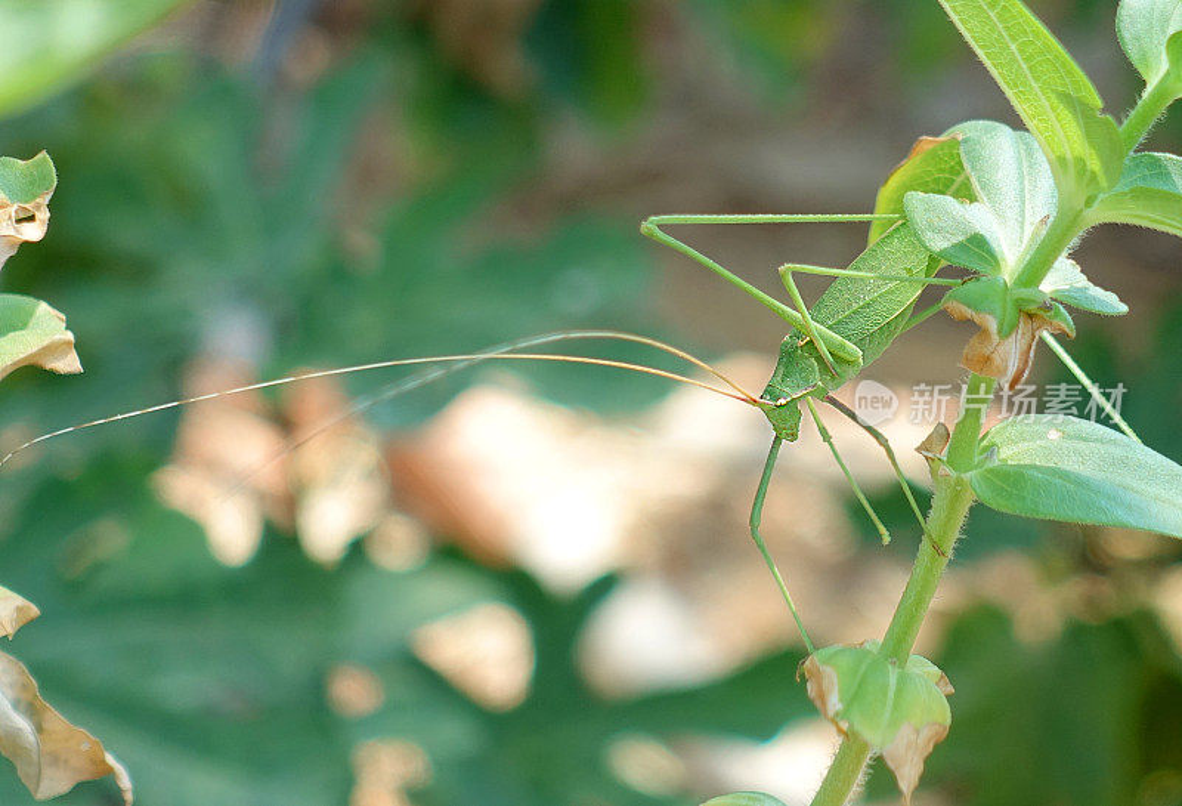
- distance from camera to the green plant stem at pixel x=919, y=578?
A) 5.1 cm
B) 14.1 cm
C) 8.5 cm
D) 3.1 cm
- B) 14.1 cm
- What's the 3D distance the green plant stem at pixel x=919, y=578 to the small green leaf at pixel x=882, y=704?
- 1.0 cm
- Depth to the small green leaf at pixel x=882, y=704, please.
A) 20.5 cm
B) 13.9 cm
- B) 13.9 cm
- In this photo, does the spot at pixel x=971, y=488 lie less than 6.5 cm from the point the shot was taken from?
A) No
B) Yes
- A) No
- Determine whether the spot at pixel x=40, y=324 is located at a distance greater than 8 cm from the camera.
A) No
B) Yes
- B) Yes
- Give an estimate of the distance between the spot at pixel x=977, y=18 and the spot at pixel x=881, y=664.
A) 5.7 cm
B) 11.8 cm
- A) 5.7 cm
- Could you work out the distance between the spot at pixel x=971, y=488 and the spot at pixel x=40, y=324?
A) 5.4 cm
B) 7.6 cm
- B) 7.6 cm
